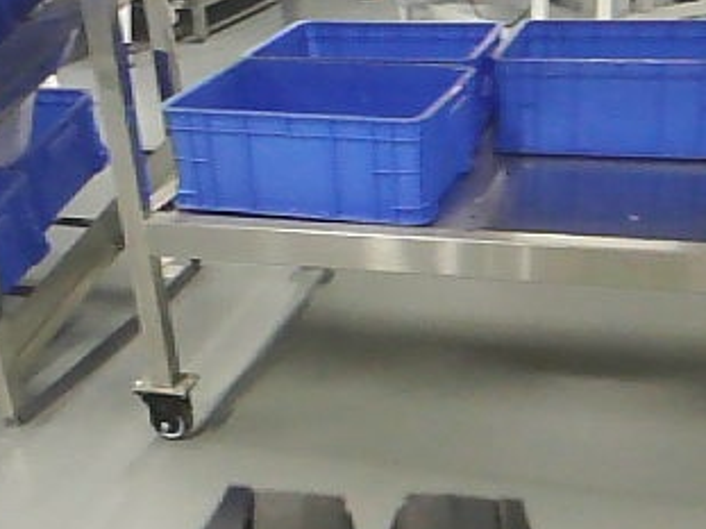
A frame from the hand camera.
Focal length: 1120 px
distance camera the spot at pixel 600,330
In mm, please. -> Approximately 2031 millimetres.
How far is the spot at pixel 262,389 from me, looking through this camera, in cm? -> Around 191.2 centimetres.
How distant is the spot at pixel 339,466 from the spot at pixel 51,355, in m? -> Around 0.672 metres, point to point.
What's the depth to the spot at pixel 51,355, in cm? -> The spot at pixel 51,355 sits about 207.0 centimetres away.
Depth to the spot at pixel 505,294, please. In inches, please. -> It's roughly 86.2 inches from the lens.
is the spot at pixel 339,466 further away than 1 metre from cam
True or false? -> true
